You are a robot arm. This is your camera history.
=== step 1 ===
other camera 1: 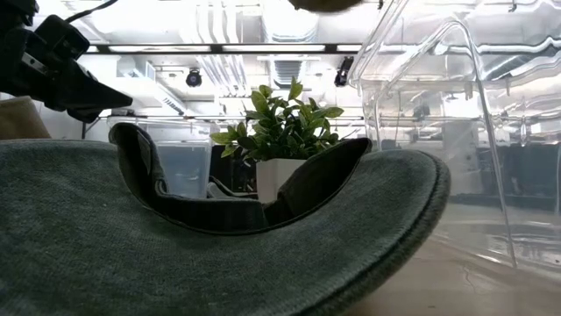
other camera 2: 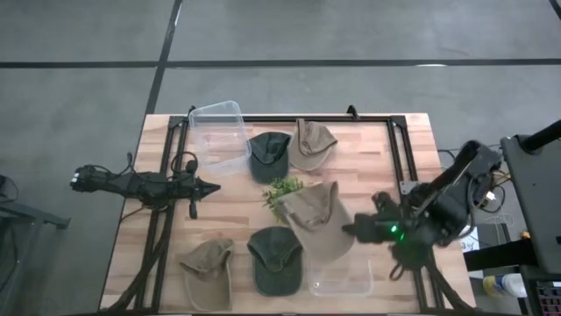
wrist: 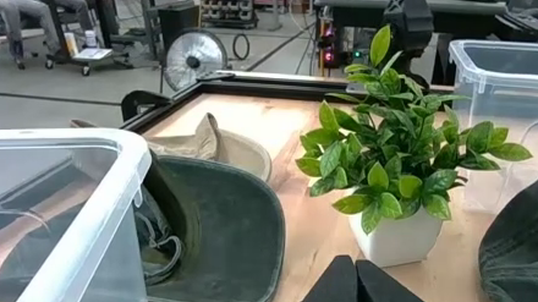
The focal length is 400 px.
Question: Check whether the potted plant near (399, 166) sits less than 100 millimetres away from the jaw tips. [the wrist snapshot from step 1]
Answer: nope

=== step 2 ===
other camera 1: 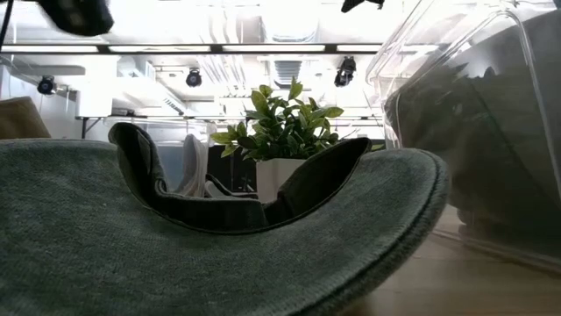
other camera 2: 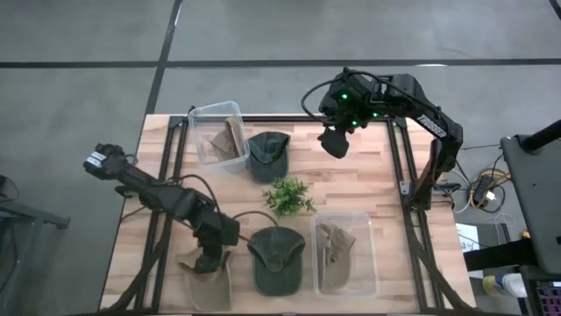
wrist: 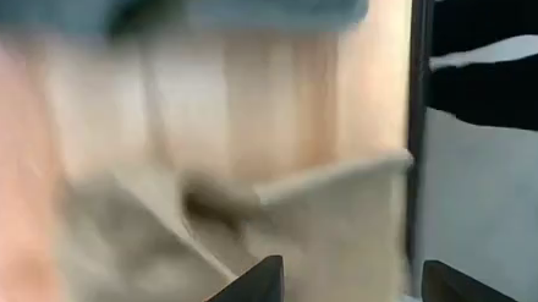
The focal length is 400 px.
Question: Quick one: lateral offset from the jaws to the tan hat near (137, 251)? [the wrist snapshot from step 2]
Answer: It's 114 millimetres to the left.

